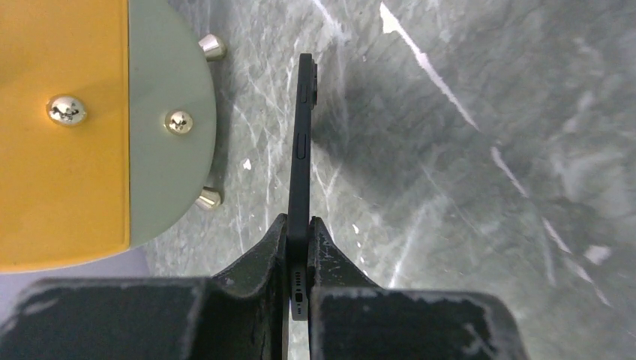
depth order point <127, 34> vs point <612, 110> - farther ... point <127, 34>
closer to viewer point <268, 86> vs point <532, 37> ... point <532, 37>
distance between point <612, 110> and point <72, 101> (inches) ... 11.8
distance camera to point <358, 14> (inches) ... 8.5
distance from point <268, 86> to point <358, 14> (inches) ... 4.0
